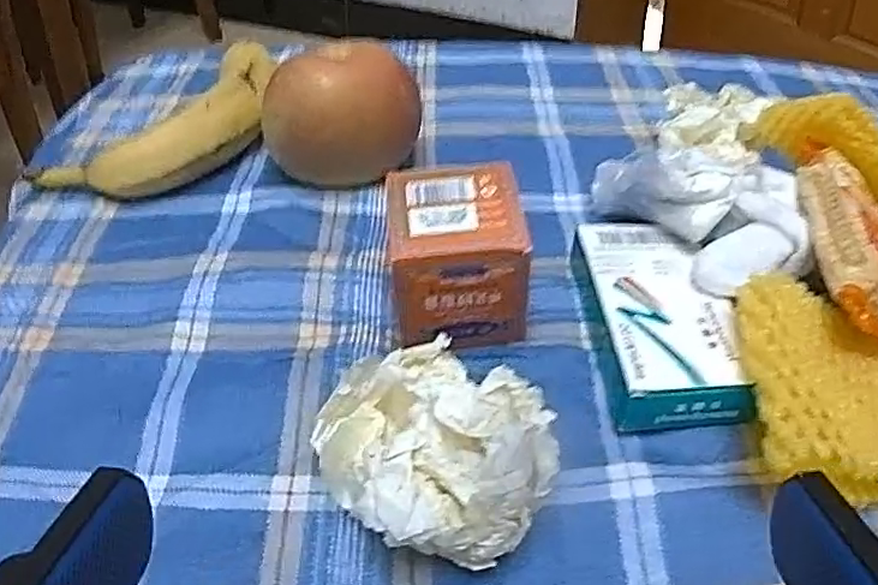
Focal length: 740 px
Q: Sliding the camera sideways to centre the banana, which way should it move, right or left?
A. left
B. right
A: A
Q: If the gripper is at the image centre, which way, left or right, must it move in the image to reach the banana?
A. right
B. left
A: B
